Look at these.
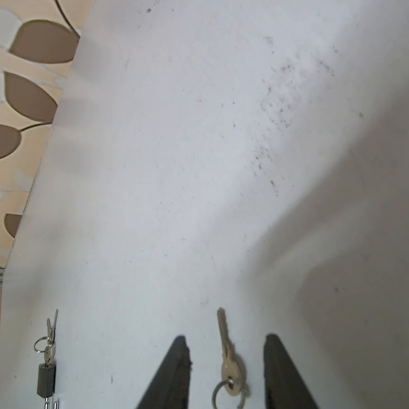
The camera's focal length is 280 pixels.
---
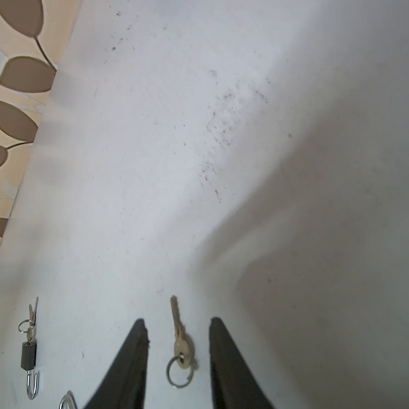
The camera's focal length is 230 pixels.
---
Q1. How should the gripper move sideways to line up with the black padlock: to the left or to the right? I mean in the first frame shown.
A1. Left

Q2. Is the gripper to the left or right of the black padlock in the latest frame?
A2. Right

